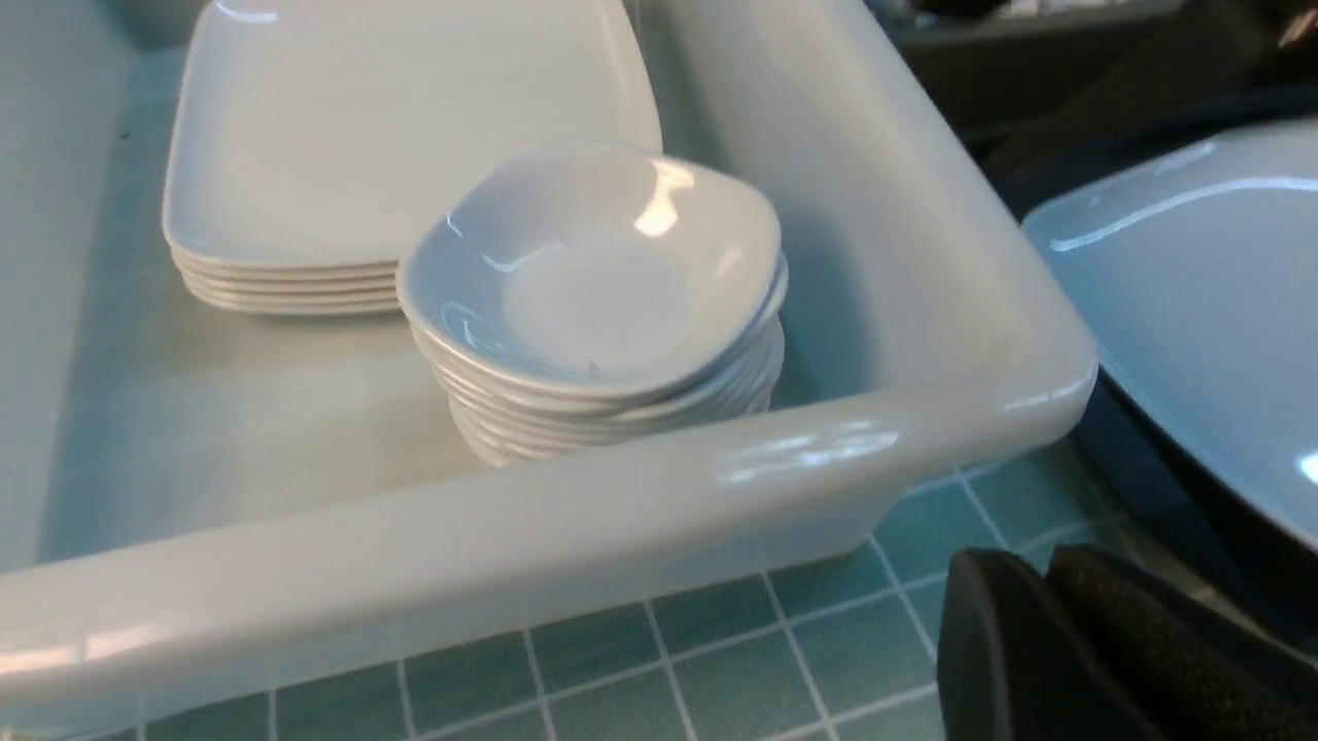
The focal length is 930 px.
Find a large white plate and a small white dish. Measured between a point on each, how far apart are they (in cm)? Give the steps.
Large white plate: at (358, 106), depth ≈ 48.4 cm
Small white dish: at (588, 281), depth ≈ 35.0 cm
Gap across the image ≈ 16.7 cm
Depth gap = 48.4 - 35.0 = 13.4 cm
Distance = sqrt(gap across the image^2 + depth gap^2) = sqrt(16.7^2 + 13.4^2) = 21.4 cm
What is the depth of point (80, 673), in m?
0.21
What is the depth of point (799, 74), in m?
0.39
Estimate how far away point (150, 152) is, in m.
0.53
